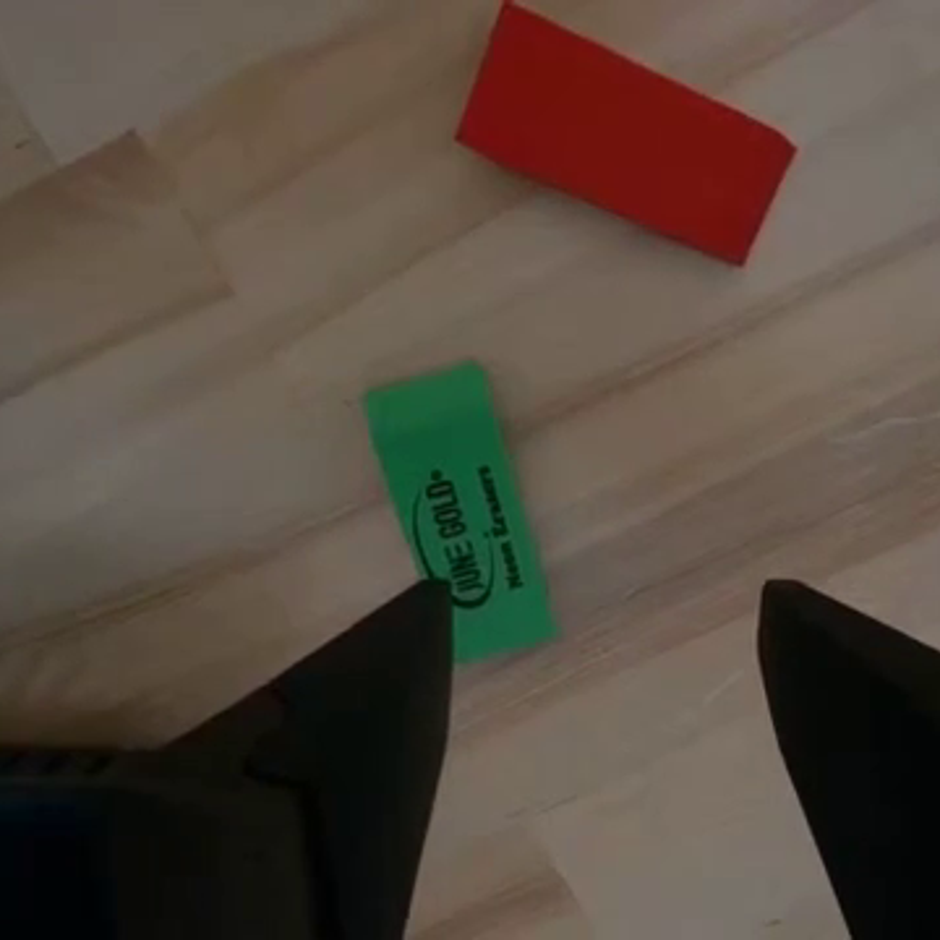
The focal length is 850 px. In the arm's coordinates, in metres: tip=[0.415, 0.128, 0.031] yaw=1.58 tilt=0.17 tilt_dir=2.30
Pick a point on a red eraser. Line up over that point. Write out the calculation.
Red eraser: pixel (625, 131)
Going straight down, the gripper lands at: (570, 532)
Gap right in the image: about 0.007 m
Gap up in the image: about 0.064 m
Image right, in the arm's axes = (cos(yaw), sin(yaw)) = (cos(1.58), sin(1.58)) = (-0.009, 1.000)
Image up, in the arm's axes = (-sin(yaw), cos(yaw)) = (-1.000, -0.009)
Move = gap right * image right + gap up * image up = 0.007 * (-0.009, 1.000) + 0.064 * (-1.000, -0.009) = (-0.064, 0.006) m
Goal = tip + move = (0.415, 0.128) + (-0.064, 0.006) = (0.351, 0.134) m
Distance to move = sqrt((-0.064)^2 + 0.006^2) = 0.064 m
Lined up before moving (within 0.02 m)? 0.064 >= 0.02, so no
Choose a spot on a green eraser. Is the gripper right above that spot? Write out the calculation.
Green eraser: pixel (458, 507)
Going straight down, the gripper lands at: (570, 532)
Gap right in the image: about -0.019 m
Gap up in the image: about 0.006 m
Image right, in the arm's axes = (cos(yaw), sin(yaw)) = (cos(1.58), sin(1.58)) = (-0.009, 1.000)
Image up, in the arm's axes = (-sin(yaw), cos(yaw)) = (-1.000, -0.009)
Move = gap right * image right + gap up * image up = -0.019 * (-0.009, 1.000) + 0.006 * (-1.000, -0.009) = (-0.006, -0.019) m
Goal = tip + move = (0.415, 0.128) + (-0.006, -0.019) = (0.409, 0.109) m
Distance to move = sqrt((-0.006)^2 + (-0.019)^2) = 0.01992 m
Lined up (within 0.02 m)? 0.01992 < 0.02, so yes
